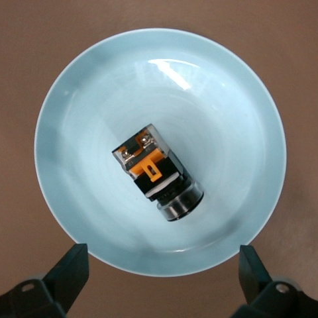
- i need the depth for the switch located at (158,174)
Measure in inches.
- It's roughly 6.8 inches from the lens.
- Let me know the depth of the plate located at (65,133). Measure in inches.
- The depth is 8.1 inches.
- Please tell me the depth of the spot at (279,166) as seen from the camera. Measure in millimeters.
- Depth: 180 millimeters.
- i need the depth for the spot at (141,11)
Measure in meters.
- 0.189 meters or so.
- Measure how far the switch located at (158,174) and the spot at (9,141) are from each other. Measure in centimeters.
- That's roughly 13.5 centimeters.
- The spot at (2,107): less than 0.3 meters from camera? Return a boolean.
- true
